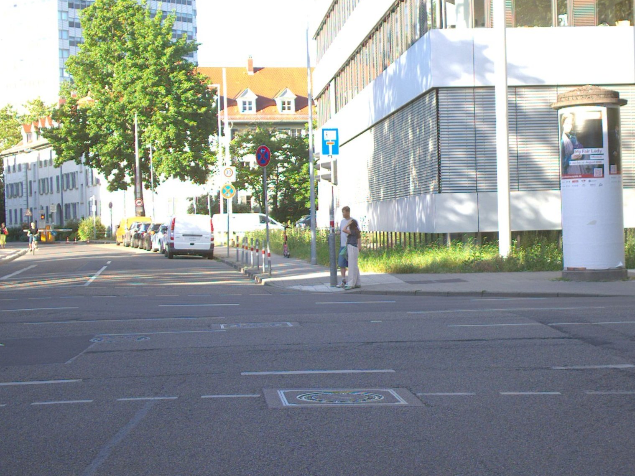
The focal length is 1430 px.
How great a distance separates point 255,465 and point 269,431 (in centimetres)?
149

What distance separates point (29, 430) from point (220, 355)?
5.45 meters

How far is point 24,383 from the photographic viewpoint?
44.9 feet

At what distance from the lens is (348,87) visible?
76.7 m

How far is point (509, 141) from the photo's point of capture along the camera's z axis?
42.2m

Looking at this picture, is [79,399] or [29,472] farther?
[79,399]

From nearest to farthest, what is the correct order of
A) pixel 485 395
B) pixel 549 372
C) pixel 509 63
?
pixel 485 395
pixel 549 372
pixel 509 63

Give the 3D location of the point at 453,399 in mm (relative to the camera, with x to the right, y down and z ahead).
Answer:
(1125, 1328, 11845)

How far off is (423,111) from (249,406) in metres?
36.7

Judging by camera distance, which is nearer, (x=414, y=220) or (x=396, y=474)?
(x=396, y=474)

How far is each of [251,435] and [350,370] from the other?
156 inches

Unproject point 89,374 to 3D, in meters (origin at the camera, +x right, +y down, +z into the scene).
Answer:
(-2.26, 1.34, 14.24)

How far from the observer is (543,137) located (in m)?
42.3

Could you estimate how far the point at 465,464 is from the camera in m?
8.91

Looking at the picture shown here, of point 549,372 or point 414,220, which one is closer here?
point 549,372

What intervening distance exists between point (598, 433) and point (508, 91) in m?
32.8

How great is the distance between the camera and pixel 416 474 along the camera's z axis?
336 inches

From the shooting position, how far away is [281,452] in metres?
9.32

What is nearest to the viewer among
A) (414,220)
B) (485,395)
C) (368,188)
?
(485,395)

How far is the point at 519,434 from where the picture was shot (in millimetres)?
10040

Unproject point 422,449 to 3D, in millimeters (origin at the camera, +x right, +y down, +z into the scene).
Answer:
(702, 1401, 9571)

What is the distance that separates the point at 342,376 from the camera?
13.6 meters

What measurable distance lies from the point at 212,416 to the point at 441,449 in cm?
227
